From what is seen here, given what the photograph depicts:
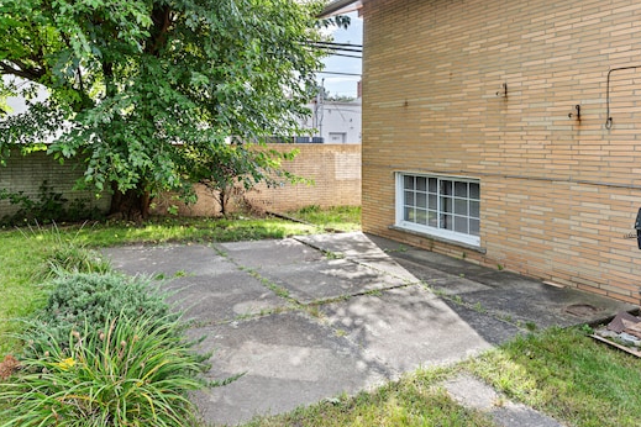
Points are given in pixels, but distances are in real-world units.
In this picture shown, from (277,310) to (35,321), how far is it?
2283mm

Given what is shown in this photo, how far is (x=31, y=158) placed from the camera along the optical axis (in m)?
11.1

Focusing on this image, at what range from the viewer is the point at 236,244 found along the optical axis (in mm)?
9092

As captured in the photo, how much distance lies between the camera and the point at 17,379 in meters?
3.28

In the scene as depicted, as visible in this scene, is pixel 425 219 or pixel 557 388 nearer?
pixel 557 388

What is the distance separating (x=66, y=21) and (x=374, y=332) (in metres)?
5.44

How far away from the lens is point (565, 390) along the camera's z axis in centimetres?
342

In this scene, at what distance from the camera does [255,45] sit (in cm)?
795

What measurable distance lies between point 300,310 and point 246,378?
5.19 ft

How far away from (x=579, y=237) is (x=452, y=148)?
8.35 ft

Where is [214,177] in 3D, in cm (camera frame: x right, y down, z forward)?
(-223, -77, 1044)

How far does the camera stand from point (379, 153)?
9494 millimetres

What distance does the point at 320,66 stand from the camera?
33.7 feet

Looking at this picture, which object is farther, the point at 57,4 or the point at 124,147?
the point at 124,147

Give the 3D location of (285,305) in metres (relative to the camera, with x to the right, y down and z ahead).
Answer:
(-0.37, 1.00, 5.39)

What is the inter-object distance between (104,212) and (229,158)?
386 cm

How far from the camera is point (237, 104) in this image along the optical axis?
29.2 feet

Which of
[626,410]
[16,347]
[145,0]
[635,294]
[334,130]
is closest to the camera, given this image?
[626,410]

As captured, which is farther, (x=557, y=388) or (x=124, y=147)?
(x=124, y=147)

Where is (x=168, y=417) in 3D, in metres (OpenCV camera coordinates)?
(-0.88, 1.19, 2.92)

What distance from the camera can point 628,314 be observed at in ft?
16.1

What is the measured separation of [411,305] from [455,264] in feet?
7.27

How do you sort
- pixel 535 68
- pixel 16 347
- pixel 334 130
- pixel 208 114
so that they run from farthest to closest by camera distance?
pixel 334 130 → pixel 208 114 → pixel 535 68 → pixel 16 347
